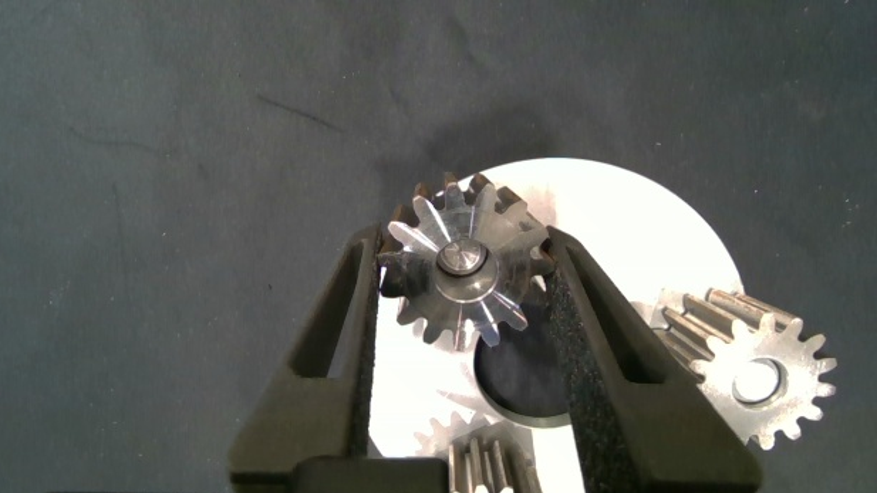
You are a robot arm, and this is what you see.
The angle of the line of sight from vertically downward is 9°.
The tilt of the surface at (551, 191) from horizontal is 8°.
